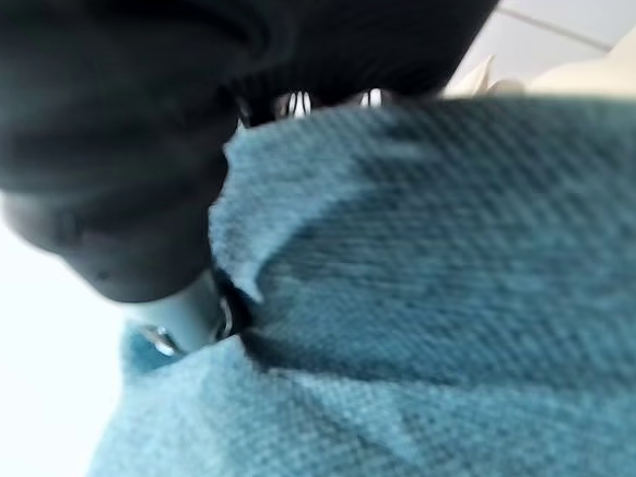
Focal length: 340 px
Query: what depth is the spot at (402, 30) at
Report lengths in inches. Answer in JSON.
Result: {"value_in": 2.4}
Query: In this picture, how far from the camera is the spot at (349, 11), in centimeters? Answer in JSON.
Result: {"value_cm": 5.6}
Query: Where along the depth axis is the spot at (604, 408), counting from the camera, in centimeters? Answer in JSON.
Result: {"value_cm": 6.4}
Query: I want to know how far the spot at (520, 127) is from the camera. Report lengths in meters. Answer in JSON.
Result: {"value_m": 0.070}
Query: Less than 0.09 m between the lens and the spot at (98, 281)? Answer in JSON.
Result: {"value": true}
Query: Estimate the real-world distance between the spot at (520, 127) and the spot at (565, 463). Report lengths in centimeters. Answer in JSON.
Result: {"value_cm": 6.4}
